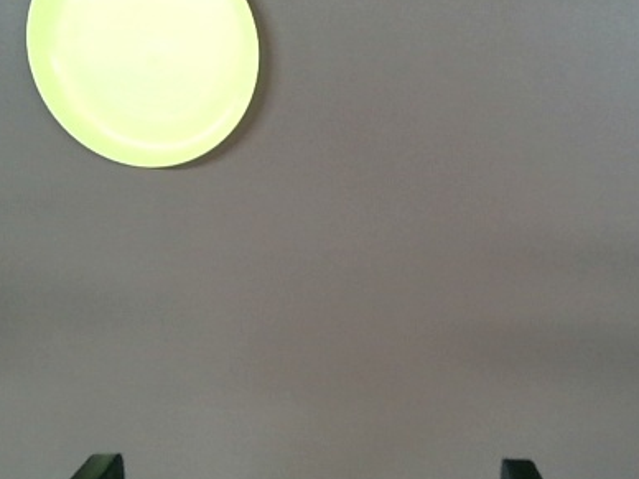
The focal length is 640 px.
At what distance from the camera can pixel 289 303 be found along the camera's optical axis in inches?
22.70

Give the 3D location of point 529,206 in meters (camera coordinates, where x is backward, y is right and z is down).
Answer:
(-0.536, 0.180, -0.028)

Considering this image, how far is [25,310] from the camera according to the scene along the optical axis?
0.598 meters

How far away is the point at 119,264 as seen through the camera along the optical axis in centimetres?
58.0

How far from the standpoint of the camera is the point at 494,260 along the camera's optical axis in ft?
1.809

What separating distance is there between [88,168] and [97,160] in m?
0.012

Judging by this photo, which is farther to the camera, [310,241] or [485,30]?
[310,241]

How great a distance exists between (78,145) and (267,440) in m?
0.319

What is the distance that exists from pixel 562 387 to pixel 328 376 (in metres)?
0.218

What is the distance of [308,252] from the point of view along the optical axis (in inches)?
22.17

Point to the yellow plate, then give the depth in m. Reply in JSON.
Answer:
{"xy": [145, 46], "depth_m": 0.525}

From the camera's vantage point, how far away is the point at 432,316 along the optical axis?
570 millimetres

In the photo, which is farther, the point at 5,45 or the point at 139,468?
the point at 139,468

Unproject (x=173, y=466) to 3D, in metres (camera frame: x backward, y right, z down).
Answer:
(-0.630, -0.142, 0.222)

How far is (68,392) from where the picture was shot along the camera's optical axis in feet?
2.026

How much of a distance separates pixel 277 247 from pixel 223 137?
0.348 ft

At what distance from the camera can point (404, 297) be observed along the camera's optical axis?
0.567 meters

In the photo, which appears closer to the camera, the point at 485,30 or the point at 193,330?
the point at 485,30
